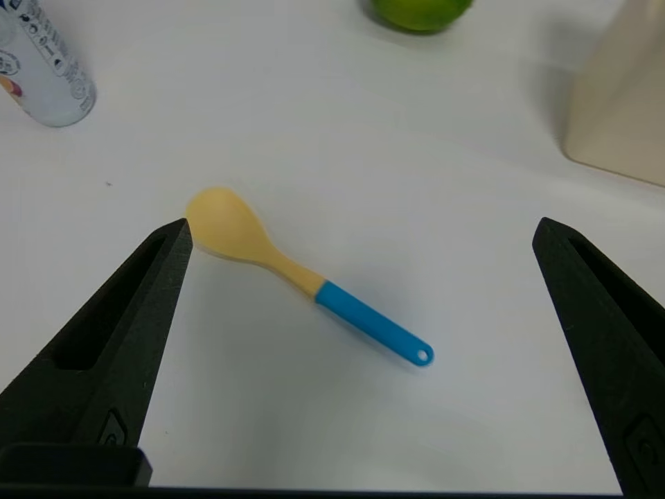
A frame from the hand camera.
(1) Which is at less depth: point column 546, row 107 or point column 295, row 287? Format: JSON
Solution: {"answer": "point column 295, row 287"}
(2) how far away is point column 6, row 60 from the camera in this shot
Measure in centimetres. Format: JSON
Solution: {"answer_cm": 25.5}
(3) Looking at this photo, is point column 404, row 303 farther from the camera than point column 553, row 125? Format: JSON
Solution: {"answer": false}
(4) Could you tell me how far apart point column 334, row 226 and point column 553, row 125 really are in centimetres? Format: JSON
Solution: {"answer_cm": 18.2}
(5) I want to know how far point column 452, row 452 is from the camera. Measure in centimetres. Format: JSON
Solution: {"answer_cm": 24.9}
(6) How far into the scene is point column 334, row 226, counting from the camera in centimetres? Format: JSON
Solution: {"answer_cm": 29.8}
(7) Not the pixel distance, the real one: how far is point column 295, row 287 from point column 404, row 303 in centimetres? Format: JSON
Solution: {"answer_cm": 6.8}
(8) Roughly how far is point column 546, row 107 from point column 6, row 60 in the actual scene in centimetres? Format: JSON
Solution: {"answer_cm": 36.0}
